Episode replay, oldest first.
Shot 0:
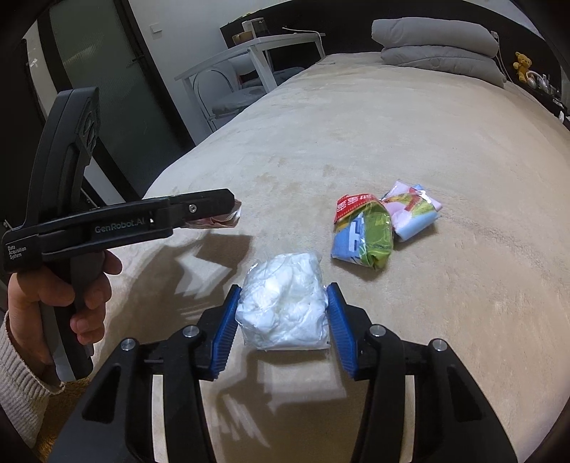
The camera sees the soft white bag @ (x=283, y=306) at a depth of 4.0 inches.
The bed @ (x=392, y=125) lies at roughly 11.0 inches from the camera.
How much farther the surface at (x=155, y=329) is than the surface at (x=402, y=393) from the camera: 5.0 inches.
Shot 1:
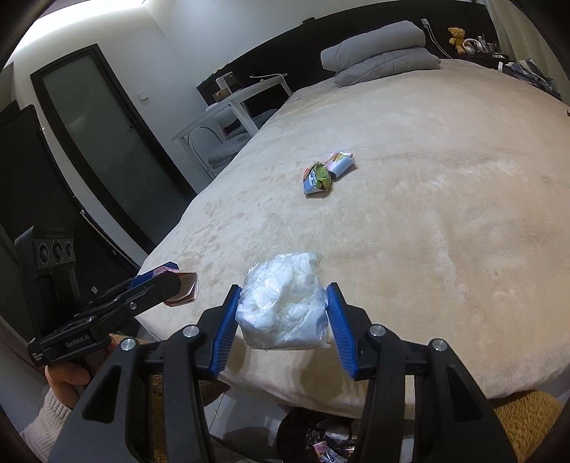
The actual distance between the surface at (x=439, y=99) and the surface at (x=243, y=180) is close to 22.3 inches.
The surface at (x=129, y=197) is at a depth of 51.0 inches.
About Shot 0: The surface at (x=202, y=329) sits 3.2 inches from the camera.
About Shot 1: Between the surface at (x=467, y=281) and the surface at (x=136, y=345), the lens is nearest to the surface at (x=136, y=345).
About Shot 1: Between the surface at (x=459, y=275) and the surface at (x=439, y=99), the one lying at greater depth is the surface at (x=439, y=99).
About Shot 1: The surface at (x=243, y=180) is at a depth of 19.4 inches.
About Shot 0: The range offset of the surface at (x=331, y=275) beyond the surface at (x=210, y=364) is 4.0 inches.
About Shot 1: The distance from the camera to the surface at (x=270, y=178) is 17.1 inches.
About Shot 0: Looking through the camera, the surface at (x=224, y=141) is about 15.3 inches away.
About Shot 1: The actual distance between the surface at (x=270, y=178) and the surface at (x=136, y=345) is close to 16.0 inches.
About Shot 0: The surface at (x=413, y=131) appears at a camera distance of 10.0 inches.
